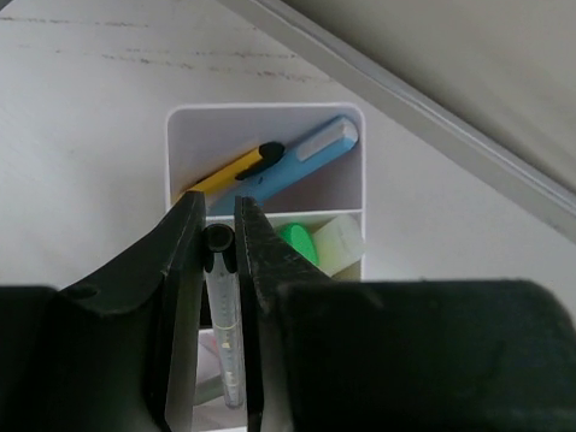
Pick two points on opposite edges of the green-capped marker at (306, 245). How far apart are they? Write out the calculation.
True span ≈ 2.2 cm
Opposite edges: (286, 225), (317, 256)
Apparent span = √((317 − 286)² + (256 − 225)²) = 44 px
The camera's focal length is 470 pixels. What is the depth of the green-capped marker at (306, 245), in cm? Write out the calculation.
Distance from the camera = focal length × true span ÷ apparent span = 470 × 2.2 ÷ 44 = 23.5 cm
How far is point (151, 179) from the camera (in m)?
0.343
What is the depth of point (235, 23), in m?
0.400
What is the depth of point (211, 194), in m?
0.304
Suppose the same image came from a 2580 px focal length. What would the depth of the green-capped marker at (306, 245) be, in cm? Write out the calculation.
Distance from the camera = focal length × true span ÷ apparent span = 2580 × 2.2 ÷ 44 = 129.0 cm
